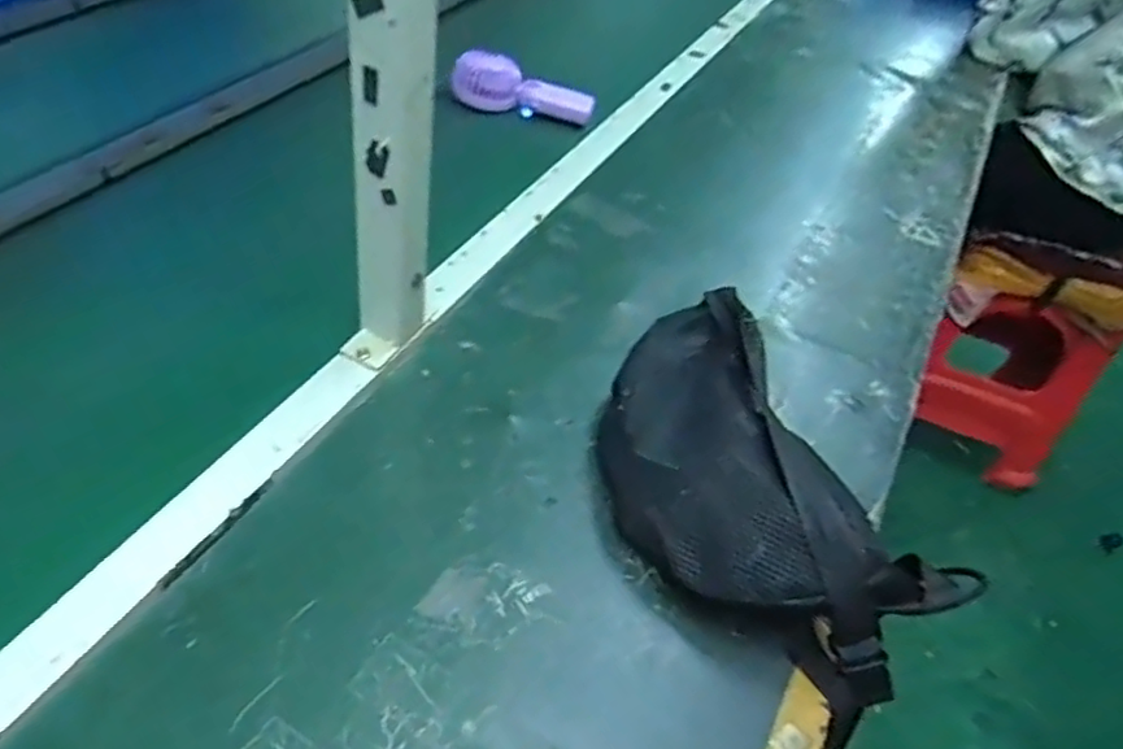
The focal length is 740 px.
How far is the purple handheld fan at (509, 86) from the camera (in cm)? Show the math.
Edge pixels: (451, 73), (595, 107)
True size ~ 18.9 cm
Apparent size = sqrt((595 - 451)**2 + (107 - 73)**2) = 148 px
Depth = focal length * true size / apparent size = 740 * 18.9 / 148 = 94.5 cm
